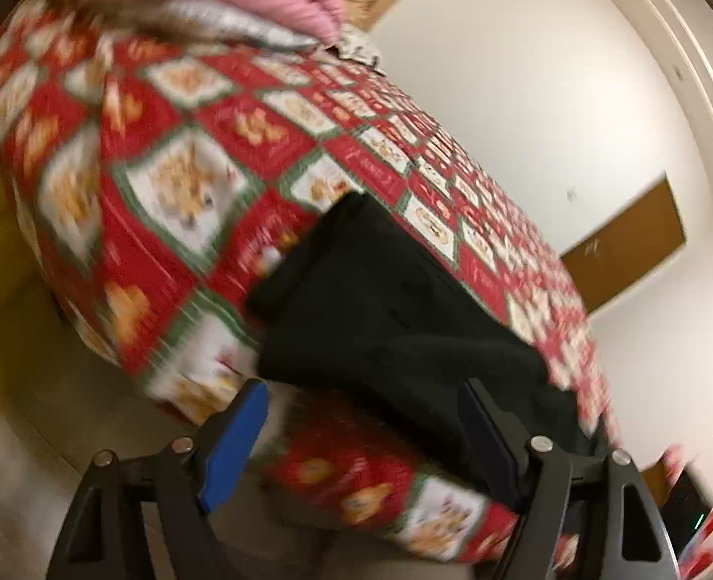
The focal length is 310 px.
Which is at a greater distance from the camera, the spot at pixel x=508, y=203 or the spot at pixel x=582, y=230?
The farther one is the spot at pixel x=582, y=230.
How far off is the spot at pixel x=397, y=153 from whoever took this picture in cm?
It's about 37.1 cm away.
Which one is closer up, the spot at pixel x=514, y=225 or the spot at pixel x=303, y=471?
The spot at pixel x=303, y=471 is in front.
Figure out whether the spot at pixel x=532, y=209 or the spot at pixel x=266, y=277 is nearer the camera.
The spot at pixel x=266, y=277.
